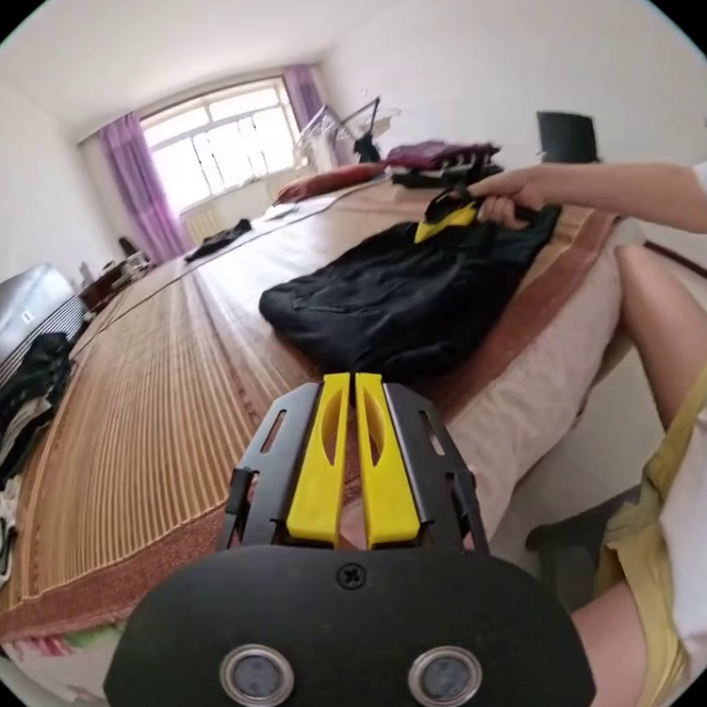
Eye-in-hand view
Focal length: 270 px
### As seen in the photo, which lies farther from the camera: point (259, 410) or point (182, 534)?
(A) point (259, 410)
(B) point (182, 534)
A

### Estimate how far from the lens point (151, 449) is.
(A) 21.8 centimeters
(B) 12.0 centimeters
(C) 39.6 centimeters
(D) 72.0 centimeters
C

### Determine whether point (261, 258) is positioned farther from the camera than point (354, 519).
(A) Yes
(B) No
A

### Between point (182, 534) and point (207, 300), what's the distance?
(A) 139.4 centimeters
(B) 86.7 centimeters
B

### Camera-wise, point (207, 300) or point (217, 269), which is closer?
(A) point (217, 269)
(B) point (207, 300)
B

